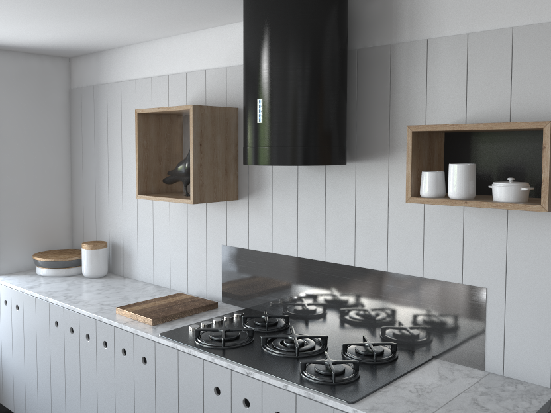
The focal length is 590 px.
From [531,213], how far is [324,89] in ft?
2.71

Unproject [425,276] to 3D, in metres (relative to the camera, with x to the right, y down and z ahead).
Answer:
(0.57, 0.26, 2.25)

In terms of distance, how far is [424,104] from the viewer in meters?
2.20

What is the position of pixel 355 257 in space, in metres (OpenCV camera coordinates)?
(0.33, 0.21, 2.45)

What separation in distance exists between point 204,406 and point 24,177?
7.12 ft

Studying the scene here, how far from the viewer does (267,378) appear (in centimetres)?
205

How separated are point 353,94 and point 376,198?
44 cm

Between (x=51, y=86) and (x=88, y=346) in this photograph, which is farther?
(x=51, y=86)

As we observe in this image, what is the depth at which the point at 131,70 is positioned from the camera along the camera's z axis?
3409 millimetres

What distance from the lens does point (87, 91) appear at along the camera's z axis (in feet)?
12.2

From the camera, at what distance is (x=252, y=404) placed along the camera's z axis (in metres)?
2.11

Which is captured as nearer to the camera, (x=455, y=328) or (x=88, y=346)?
(x=455, y=328)

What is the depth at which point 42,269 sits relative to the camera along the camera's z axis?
3.58 m

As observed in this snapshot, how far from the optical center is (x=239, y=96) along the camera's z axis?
9.27 ft

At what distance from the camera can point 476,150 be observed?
6.83 feet

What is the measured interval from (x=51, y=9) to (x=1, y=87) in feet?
4.15

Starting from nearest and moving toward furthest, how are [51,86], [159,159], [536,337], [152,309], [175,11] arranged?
[536,337]
[175,11]
[152,309]
[159,159]
[51,86]

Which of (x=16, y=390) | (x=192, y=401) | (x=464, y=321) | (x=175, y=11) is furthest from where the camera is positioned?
(x=16, y=390)

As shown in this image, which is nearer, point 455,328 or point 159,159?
point 455,328

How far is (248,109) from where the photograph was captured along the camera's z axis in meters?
2.24

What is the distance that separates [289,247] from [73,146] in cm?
195

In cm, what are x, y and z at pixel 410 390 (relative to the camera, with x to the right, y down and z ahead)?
(44, 60, 196)

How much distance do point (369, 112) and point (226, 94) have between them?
2.75ft
